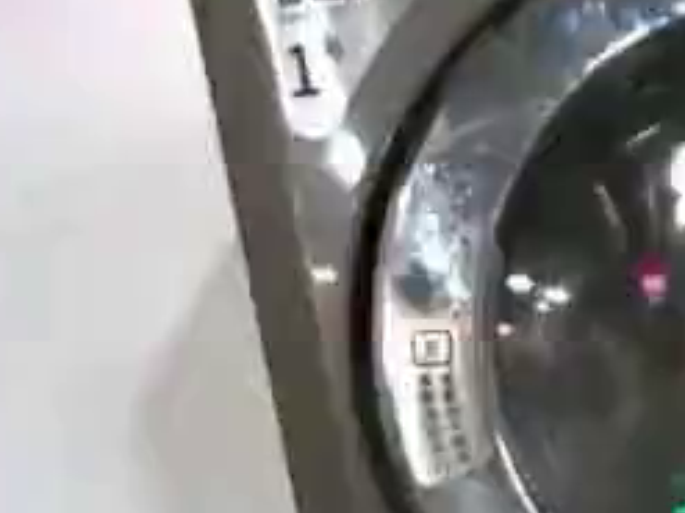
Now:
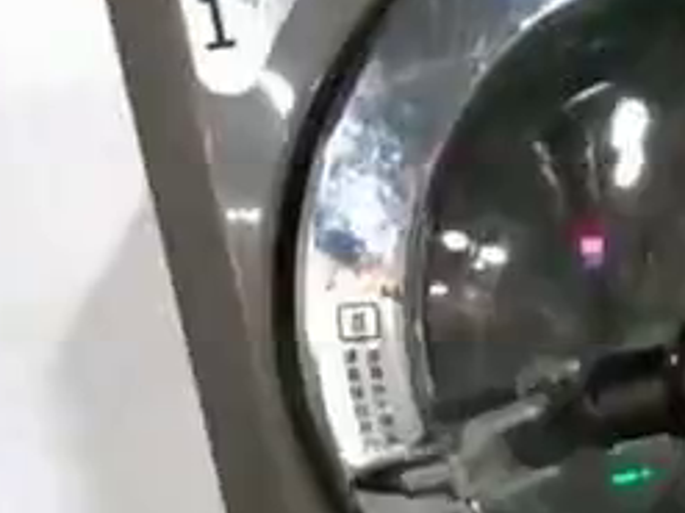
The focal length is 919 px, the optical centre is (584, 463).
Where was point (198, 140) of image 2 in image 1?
[283, 181]
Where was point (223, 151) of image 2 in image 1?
[307, 191]
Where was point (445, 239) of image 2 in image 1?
[510, 282]
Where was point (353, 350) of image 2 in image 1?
[426, 374]
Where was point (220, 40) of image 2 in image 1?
[305, 88]
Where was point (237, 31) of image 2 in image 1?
[321, 81]
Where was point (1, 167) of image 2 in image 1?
[96, 223]
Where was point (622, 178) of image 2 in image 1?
[682, 219]
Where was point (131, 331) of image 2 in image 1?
[210, 375]
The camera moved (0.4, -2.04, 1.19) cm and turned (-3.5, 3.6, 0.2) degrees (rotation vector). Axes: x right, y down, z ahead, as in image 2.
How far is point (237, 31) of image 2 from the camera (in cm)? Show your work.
In image 1: (321, 81)
Lens distortion: small
Corrected for the turn = (321, 81) rotated by (3.5, -3.6, -0.2) degrees = (247, 6)
Shift in y = 6 - 31 = -25 px
Pixels from centre = 6 - 463 = -457 px
Depth = (focal length * move down - pixels from centre * move ahead) / shift = (919 * (-2.04) - (-457) * 1.19) / (-25) = (-1874.76 - (-543.83)) / (-25) = -1330.93 / (-25) = 53.2 cm
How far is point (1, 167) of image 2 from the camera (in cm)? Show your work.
In image 1: (96, 223)
Lens distortion: too large to triangulate
Depth by eye ~ 116.3 cm
